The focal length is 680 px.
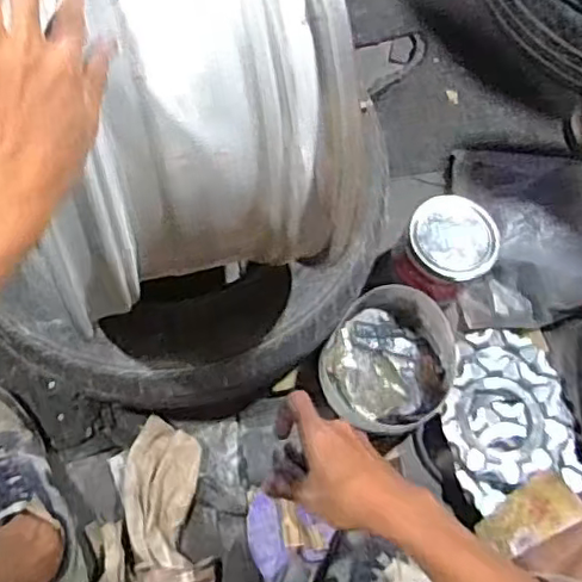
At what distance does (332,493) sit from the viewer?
23.20 inches

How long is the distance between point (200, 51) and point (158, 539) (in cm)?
55.9

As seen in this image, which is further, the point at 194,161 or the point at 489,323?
the point at 489,323

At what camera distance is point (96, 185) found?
0.452m

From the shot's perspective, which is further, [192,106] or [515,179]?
[515,179]

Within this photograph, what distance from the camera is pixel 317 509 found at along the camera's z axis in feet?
1.971

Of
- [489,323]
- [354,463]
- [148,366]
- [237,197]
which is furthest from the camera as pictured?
[489,323]

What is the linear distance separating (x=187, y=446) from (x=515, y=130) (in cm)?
64.7

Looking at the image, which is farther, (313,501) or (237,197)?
(313,501)

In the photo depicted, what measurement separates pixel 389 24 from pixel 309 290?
53.6 centimetres

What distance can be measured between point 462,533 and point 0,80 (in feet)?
1.446

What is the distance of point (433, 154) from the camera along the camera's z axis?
992mm

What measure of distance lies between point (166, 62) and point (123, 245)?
14.3cm

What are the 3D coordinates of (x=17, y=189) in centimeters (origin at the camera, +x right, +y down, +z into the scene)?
(-14.7, -5.4, 34.6)

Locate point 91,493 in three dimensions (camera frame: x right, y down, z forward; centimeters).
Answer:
(-24.0, 24.0, 81.7)

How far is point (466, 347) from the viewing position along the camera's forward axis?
0.892m

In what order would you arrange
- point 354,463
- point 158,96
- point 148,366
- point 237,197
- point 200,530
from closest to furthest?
point 158,96 → point 237,197 → point 354,463 → point 148,366 → point 200,530

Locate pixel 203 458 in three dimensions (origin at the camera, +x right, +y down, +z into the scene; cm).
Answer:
(-10.8, 19.9, 83.4)

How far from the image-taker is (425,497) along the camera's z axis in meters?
0.556

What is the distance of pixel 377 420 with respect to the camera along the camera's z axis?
32.55 inches

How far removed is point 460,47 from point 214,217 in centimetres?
70.8

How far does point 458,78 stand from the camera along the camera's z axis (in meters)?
1.043

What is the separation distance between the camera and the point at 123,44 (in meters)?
0.438
